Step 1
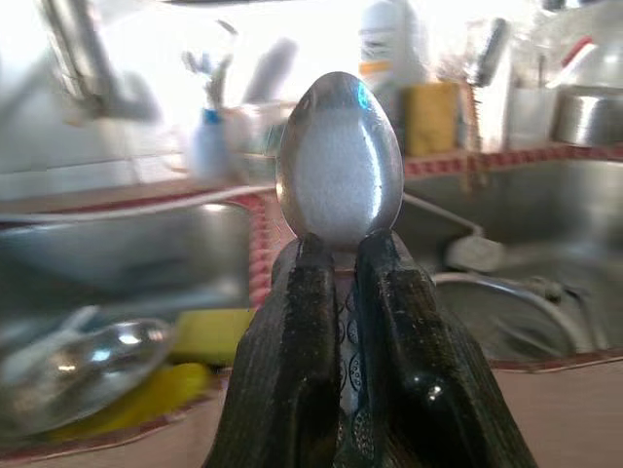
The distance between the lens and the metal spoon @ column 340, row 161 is 10.7 centimeters.
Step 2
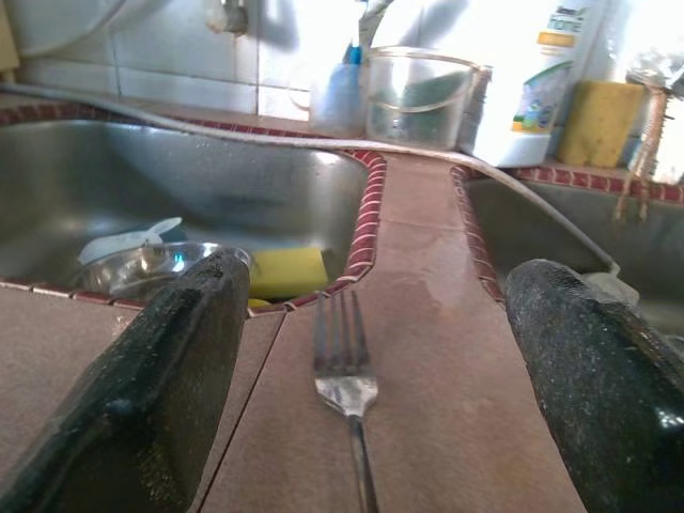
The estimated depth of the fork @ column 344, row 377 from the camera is 16.3 centimeters.
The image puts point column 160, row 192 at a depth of 52.0 centimeters.
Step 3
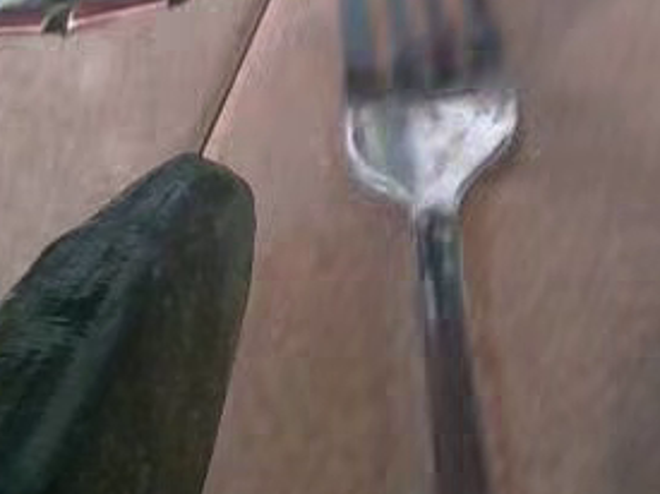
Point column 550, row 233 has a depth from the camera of 11.1 centimeters.
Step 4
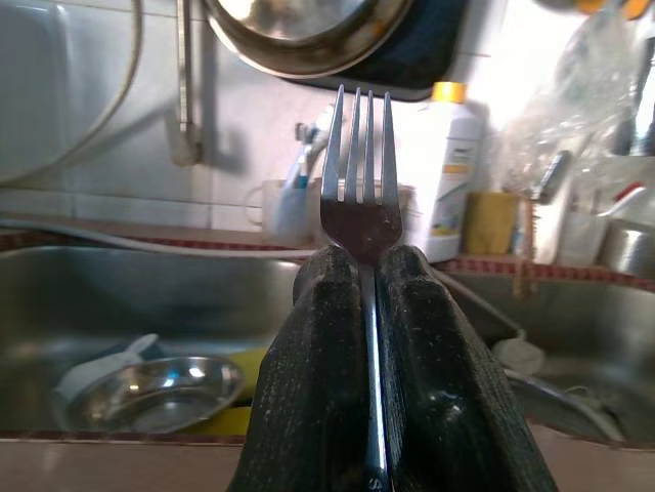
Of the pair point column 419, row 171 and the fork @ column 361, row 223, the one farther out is point column 419, row 171.
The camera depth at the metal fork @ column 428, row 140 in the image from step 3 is 12.3 centimeters.
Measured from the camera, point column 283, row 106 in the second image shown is 54.4 centimeters away.
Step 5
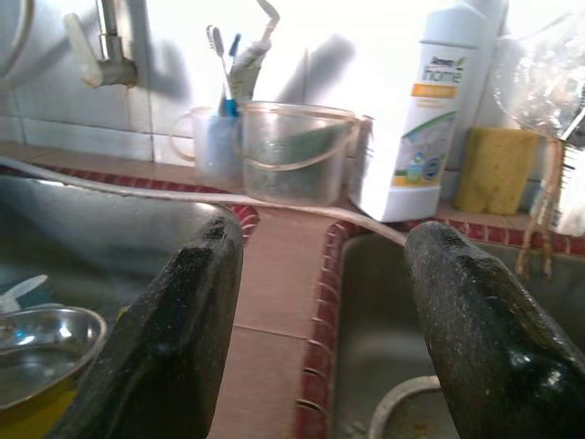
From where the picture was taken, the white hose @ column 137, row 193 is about 39.0 centimeters away.
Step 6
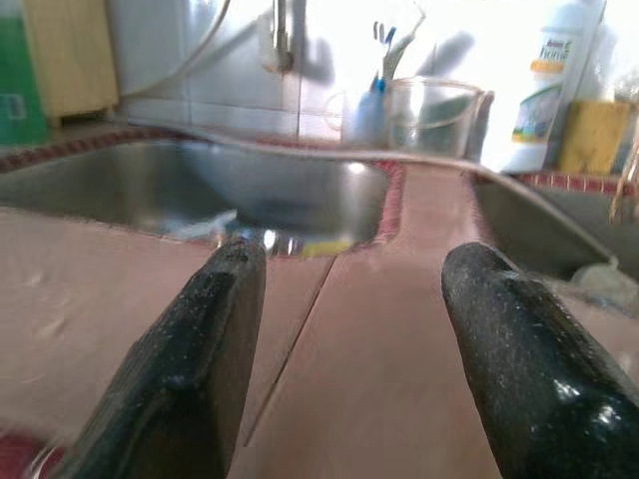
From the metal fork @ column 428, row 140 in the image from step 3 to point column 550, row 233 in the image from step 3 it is 2.1 centimeters.
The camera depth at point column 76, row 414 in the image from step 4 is 34.7 centimeters.
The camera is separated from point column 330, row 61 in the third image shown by 14.0 centimeters.
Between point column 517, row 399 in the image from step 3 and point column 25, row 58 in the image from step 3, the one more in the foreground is point column 517, row 399 in the image from step 3.
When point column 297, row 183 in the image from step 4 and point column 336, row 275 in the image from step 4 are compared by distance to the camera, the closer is point column 336, row 275 in the image from step 4.
